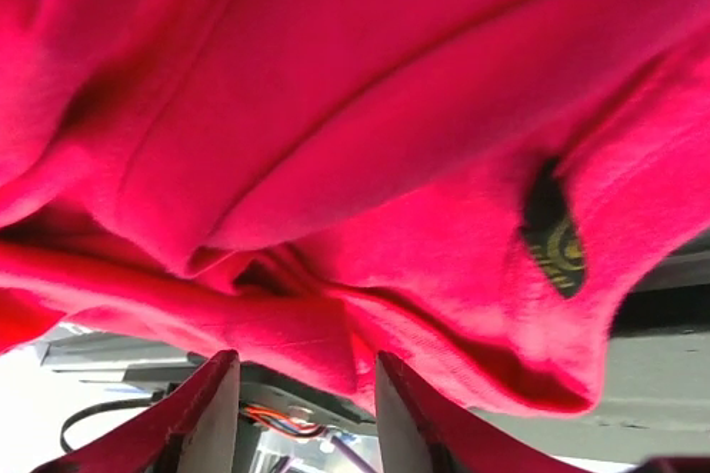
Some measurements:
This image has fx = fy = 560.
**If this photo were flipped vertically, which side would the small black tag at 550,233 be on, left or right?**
right

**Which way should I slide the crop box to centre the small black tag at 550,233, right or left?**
right

